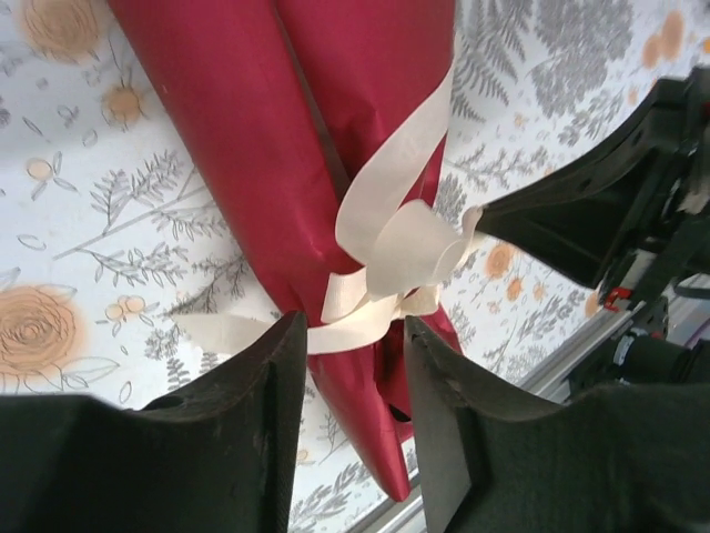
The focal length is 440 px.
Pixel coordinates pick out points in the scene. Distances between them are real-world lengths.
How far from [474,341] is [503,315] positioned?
0.129 feet

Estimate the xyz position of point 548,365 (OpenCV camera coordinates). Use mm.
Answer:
(208, 104, 454)

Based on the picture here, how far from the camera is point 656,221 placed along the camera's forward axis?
0.637 ft

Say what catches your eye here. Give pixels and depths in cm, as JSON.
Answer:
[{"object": "paper", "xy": [222, 133], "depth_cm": 19.2}]

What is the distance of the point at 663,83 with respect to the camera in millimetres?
184

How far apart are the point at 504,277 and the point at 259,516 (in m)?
0.344

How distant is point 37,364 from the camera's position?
212mm

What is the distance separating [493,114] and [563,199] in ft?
0.488

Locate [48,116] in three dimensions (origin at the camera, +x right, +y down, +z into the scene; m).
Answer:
(-0.137, -0.068, 0.194)

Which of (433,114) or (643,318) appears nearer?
(433,114)

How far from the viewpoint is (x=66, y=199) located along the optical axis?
0.204m

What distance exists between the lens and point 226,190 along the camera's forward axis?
20.9 cm

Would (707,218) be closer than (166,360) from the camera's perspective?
Yes

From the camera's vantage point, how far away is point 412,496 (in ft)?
1.257

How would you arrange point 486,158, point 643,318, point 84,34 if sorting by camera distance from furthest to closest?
point 643,318, point 486,158, point 84,34

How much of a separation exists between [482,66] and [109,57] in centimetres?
24.8

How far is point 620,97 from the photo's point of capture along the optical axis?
423 millimetres

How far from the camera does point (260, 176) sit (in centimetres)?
20.3
